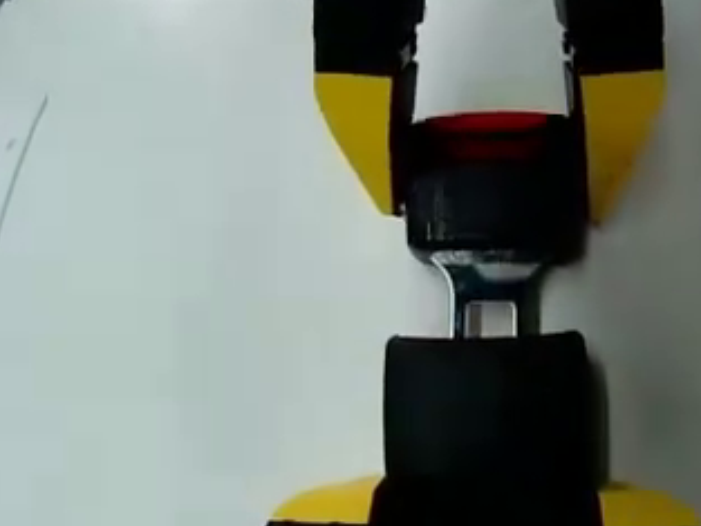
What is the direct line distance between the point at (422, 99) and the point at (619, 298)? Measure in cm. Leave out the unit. 10
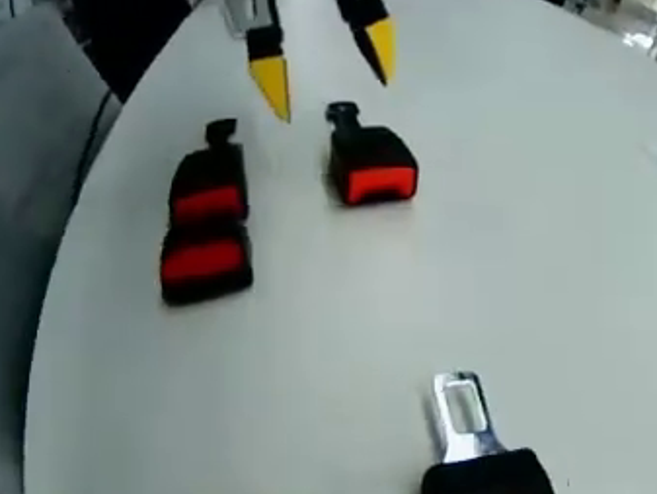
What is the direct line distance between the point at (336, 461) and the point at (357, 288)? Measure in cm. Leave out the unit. 10
